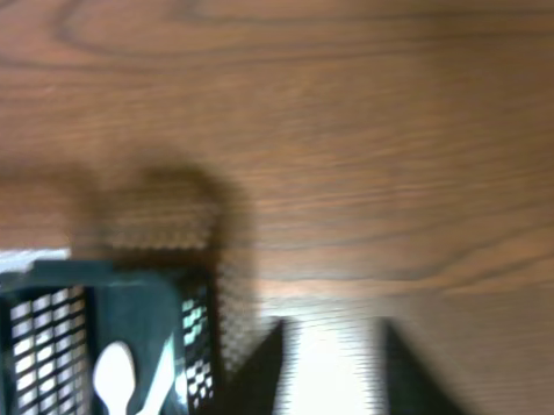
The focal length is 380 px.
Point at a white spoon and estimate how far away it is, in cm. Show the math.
Location: (115, 383)
Edge pixels: (93, 380), (134, 380)
Size in pixels = 134 - 93 = 41 px
Physical size ≈ 3.6 cm
Distance from the camera = focal length * physical size / size in pixels = 380 * 3.6 / 41 = 33.4 cm
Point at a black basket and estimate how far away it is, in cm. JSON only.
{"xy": [69, 307], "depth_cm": 29.6}
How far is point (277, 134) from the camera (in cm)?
30.2
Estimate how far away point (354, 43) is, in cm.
29.1
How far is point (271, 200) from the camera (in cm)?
30.6
